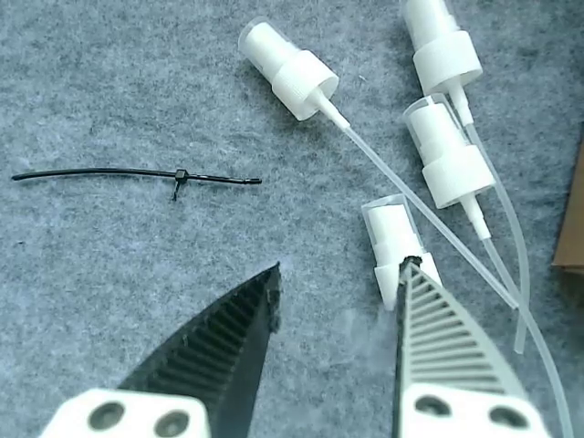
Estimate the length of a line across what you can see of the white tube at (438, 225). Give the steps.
Real size ≈ 9.5 cm
Edges: (346, 128), (516, 306)
Size in the image = √((516 − 346)² + (306 − 128)²) = 246 px
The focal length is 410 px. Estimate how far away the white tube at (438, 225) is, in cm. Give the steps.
Distance = focal length × real size / size in the image = 410 × 9.5 / 246 = 15.8 cm
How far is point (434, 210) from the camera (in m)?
0.169
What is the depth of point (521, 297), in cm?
16.0
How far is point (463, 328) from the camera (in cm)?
9.9
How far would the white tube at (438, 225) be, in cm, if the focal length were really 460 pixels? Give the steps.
Distance = focal length × real size / size in the image = 460 × 9.5 / 246 = 17.8 cm
